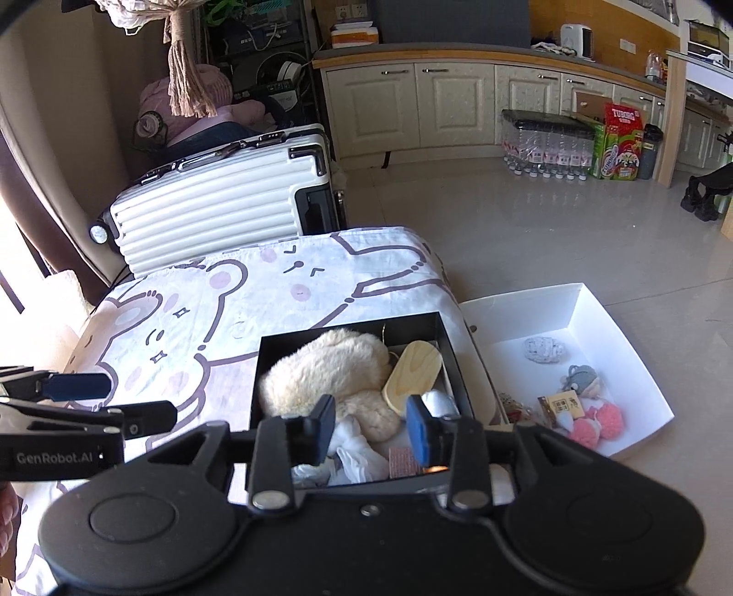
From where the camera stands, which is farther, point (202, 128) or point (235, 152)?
point (202, 128)

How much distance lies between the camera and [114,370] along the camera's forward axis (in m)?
0.447

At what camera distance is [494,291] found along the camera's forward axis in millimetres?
748

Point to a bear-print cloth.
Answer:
[206, 303]

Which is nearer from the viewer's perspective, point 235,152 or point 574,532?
point 574,532

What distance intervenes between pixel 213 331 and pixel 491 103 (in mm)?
1419

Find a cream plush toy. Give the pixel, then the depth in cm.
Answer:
(330, 367), 32.1 cm

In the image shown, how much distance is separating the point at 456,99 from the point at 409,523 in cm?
153.5

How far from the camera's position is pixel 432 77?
1127 mm

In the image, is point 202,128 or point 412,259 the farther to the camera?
point 202,128

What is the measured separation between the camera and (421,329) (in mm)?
382

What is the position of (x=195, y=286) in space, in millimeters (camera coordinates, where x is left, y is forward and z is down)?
(335, 577, -58)

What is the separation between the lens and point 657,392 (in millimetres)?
370

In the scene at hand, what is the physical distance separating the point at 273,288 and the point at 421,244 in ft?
0.897

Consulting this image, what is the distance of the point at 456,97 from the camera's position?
1.195m

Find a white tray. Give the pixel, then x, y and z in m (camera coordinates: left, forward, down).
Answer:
[596,321], at (-0.404, 0.525, 0.008)

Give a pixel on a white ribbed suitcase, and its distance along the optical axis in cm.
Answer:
[220, 197], 56.7 cm

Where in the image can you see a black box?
(266, 367)

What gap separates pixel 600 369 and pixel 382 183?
104.2 cm

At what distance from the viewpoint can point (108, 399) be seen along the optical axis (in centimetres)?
40.4

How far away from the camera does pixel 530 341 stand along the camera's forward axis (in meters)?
0.580

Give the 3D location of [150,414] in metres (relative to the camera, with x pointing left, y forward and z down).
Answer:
(0.124, 0.154, 0.054)
